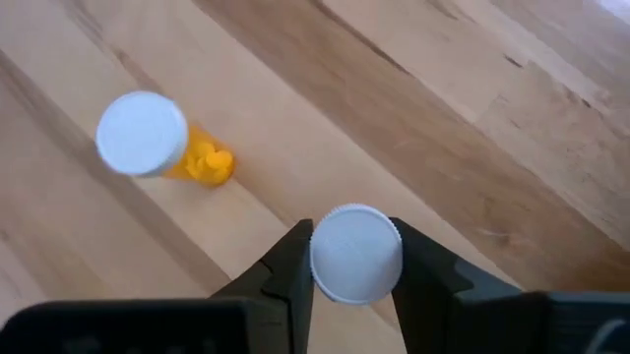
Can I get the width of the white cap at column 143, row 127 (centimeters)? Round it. 3cm
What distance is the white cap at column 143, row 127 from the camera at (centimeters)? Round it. 10cm
